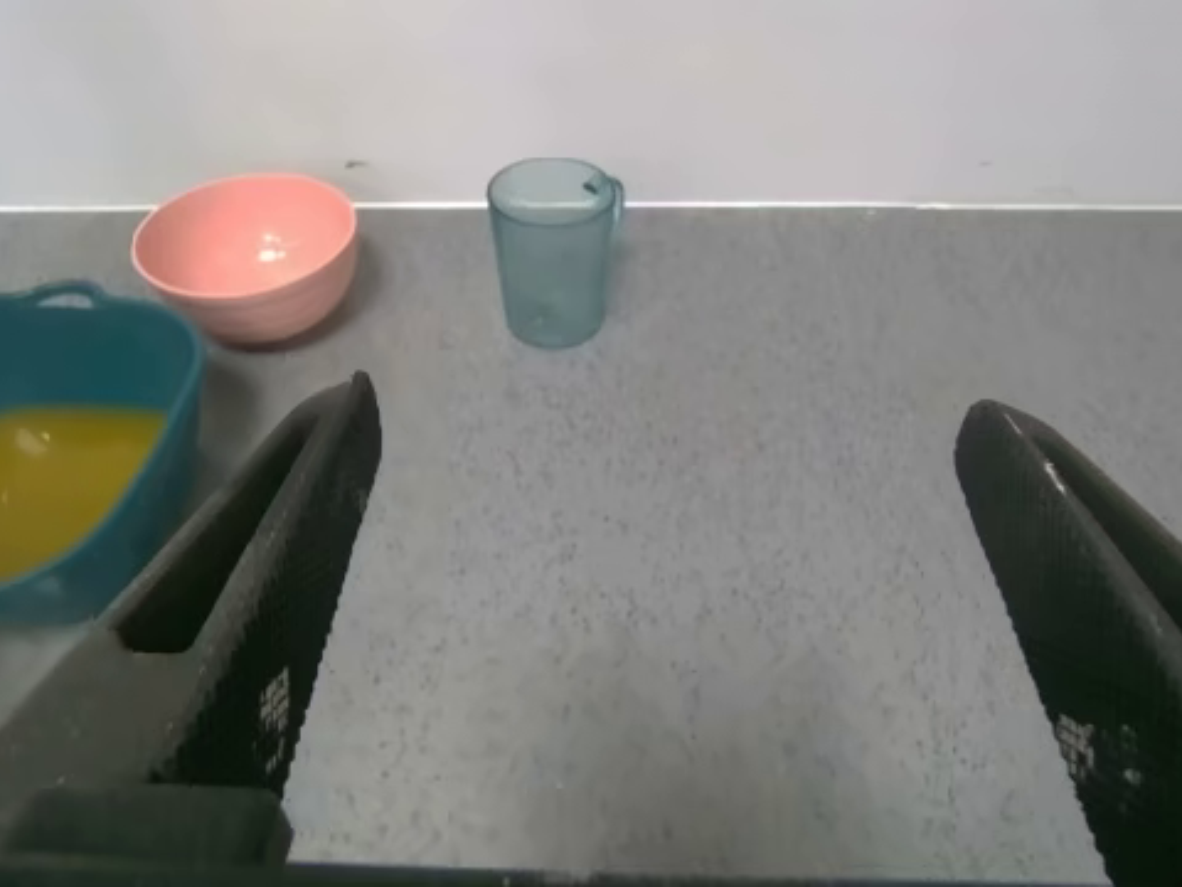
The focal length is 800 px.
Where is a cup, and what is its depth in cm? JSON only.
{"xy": [552, 198], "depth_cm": 55.9}
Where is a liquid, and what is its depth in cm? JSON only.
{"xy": [28, 476], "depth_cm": 48.8}
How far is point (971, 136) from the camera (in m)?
0.673
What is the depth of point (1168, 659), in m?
0.077
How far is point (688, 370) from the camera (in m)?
0.568
